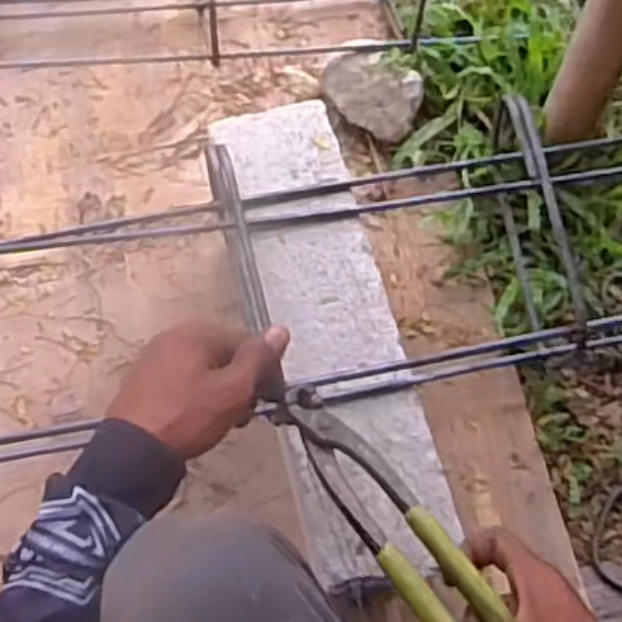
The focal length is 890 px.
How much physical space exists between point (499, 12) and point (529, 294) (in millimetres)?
293

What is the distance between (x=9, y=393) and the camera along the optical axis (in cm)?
83.7

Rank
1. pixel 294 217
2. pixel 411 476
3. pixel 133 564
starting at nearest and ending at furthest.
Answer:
pixel 133 564 → pixel 411 476 → pixel 294 217

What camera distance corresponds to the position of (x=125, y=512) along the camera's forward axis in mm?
461

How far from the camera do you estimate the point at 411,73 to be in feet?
2.88

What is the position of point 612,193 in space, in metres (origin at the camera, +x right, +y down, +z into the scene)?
(0.290, -0.113, 0.865)

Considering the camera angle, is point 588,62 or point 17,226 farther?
point 17,226

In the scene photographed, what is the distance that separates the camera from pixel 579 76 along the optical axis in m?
0.75

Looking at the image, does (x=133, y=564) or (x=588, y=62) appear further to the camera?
(x=588, y=62)

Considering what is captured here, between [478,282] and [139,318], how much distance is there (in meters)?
0.33

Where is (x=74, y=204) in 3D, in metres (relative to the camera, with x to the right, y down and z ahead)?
(-0.241, -0.109, 0.899)

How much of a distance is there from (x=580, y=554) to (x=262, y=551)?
1.562ft

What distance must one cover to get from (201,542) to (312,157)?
35.8 centimetres

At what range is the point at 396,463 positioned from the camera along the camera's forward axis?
2.015 feet

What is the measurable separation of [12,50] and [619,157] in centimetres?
64.0

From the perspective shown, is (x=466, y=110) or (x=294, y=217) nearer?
(x=294, y=217)

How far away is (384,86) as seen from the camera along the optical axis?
0.88 m

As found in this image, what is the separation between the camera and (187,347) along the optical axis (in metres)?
0.52

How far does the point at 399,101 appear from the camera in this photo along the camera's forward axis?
2.900 ft

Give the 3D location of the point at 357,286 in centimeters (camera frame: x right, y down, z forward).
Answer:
(3.4, -1.8, 65.7)

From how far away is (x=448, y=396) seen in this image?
2.718ft

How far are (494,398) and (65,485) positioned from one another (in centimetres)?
47.8

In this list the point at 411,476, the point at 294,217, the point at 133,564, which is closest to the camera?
the point at 133,564
